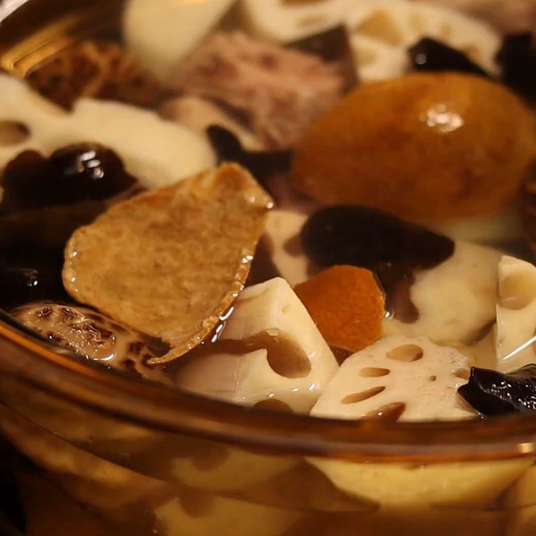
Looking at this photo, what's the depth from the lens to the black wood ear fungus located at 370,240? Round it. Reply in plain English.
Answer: Seen from the camera, the black wood ear fungus located at 370,240 lies at a depth of 11 inches.
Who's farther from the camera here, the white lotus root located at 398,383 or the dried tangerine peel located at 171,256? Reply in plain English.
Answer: For the white lotus root located at 398,383 versus the dried tangerine peel located at 171,256, the deeper object is the dried tangerine peel.
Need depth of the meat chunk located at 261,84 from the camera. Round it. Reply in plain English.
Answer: Measured from the camera, the meat chunk located at 261,84 is 13 inches away.
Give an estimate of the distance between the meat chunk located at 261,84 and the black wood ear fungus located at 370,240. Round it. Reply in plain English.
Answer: The meat chunk located at 261,84 and the black wood ear fungus located at 370,240 sit about 3 inches from each other.
